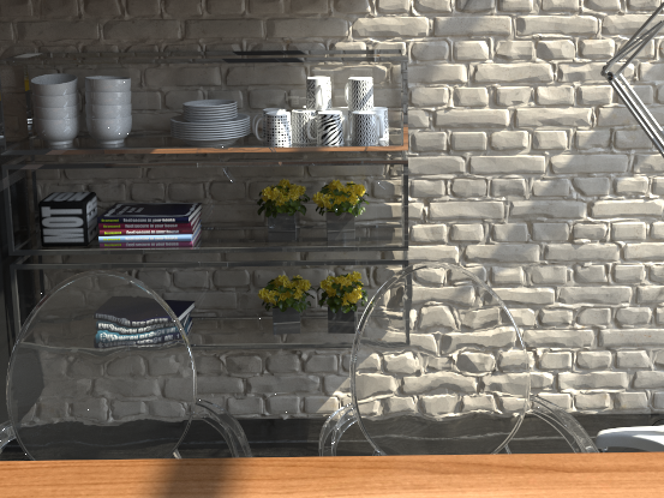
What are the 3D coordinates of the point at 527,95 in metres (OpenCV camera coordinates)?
(0.65, -0.51, 3.49)

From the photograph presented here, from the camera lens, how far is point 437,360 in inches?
87.9

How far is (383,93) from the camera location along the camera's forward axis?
11.4 feet

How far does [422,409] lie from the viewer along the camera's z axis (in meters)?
2.23

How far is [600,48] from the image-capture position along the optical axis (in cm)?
343

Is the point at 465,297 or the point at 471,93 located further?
the point at 471,93

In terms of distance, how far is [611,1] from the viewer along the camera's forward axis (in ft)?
11.1

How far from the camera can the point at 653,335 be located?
3.69 meters

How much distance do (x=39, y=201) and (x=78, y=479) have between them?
6.38 feet

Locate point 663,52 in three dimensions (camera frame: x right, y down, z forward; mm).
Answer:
(1095, -650, 3431)

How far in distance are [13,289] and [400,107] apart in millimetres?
1365

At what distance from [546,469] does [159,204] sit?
204 centimetres

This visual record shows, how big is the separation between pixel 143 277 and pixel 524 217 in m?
1.32

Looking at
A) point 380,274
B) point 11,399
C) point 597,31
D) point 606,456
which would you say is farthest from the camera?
point 380,274

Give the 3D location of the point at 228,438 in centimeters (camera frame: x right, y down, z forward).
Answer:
(-20, 37, 214)

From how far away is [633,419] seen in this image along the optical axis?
3730 mm

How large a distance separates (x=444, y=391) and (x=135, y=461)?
2.21 feet

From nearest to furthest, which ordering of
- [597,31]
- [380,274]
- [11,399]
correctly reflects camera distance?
1. [11,399]
2. [597,31]
3. [380,274]

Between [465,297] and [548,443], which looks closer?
[465,297]

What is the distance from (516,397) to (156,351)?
2.48ft

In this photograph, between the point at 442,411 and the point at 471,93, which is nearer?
the point at 442,411

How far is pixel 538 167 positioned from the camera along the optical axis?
11.6 feet

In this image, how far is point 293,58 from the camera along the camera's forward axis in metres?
3.19
